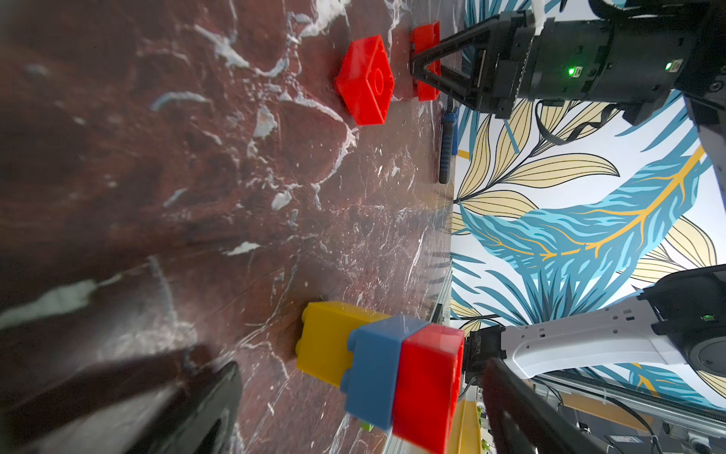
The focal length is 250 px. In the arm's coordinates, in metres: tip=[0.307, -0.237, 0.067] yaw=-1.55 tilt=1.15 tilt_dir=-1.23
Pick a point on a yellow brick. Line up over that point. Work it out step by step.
Yellow brick: at (331, 319)
Spot straight below the gripper: (262, 334)
Offset right in the image ≈ 0.026 m
Offset up in the image ≈ -0.002 m
Image right, in the arm's axes = (cos(yaw), sin(yaw)) = (cos(-1.55), sin(-1.55)) = (0.021, -1.000)
Image up, in the arm's axes = (-sin(yaw), cos(yaw)) = (1.000, 0.021)
Move = offset right * image right + offset up * image up = 0.026 * (0.021, -1.000) + (-0.002) * (1.000, 0.021) = (-0.001, -0.026) m
Target = tip + move = (0.307, -0.237) + (-0.001, -0.026) = (0.306, -0.263) m
Distance to move = sqrt((-0.001)^2 + (-0.026)^2) = 0.026 m
Lined up already (within 0.02 m)? 0.026 >= 0.02, so no
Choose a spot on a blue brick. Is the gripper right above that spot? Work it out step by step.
Blue brick: at (376, 339)
Spot straight below the gripper: (262, 334)
Offset right in the image ≈ 0.009 m
Offset up in the image ≈ 0.007 m
Image right, in the arm's axes = (cos(yaw), sin(yaw)) = (cos(-1.55), sin(-1.55)) = (0.021, -1.000)
Image up, in the arm's axes = (-sin(yaw), cos(yaw)) = (1.000, 0.021)
Move = offset right * image right + offset up * image up = 0.009 * (0.021, -1.000) + 0.007 * (1.000, 0.021) = (0.007, -0.009) m
Target = tip + move = (0.307, -0.237) + (0.007, -0.009) = (0.314, -0.246) m
Distance to move = sqrt(0.007^2 + (-0.009)^2) = 0.011 m
Lined up (within 0.02 m)? 0.011 < 0.02, so yes
